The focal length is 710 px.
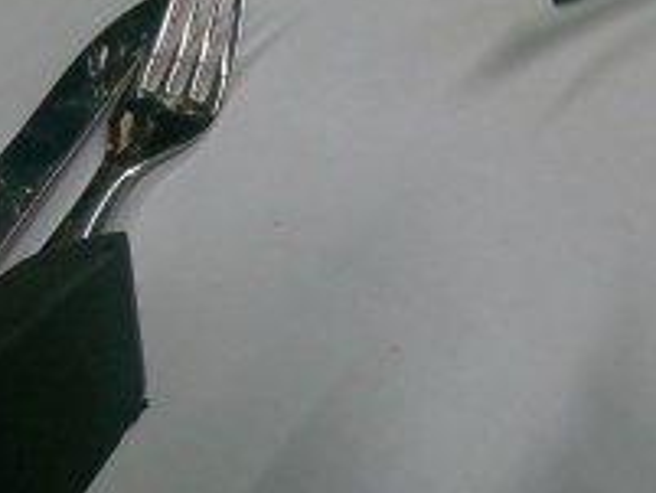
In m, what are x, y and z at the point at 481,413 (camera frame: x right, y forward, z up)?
(0.030, 0.135, -0.032)

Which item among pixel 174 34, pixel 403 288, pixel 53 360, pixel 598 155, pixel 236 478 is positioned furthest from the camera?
pixel 174 34

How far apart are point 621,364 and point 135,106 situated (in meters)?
0.13

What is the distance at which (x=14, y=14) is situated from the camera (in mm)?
201

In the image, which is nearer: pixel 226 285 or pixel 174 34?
pixel 226 285

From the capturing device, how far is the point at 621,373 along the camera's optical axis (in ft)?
0.46

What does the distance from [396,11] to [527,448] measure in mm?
134

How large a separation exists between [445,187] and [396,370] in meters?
0.05

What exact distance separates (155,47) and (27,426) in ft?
0.47

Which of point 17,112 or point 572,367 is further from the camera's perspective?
point 17,112

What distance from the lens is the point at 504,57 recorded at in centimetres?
19.8

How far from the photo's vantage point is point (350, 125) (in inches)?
7.08

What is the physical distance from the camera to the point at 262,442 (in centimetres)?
13.2

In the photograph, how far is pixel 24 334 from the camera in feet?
0.23

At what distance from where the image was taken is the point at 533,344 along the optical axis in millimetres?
144

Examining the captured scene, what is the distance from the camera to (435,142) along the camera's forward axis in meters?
0.18

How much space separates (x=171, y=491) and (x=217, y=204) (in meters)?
0.06

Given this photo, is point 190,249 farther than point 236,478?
Yes

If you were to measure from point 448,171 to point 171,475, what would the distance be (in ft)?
0.30

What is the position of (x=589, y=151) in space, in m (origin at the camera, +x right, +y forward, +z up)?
(0.068, 0.176, 0.025)

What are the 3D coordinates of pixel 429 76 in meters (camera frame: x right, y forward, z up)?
(0.028, 0.192, 0.047)

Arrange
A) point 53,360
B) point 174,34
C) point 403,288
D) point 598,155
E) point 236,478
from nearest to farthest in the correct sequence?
point 53,360, point 236,478, point 403,288, point 598,155, point 174,34

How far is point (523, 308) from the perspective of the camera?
149 mm
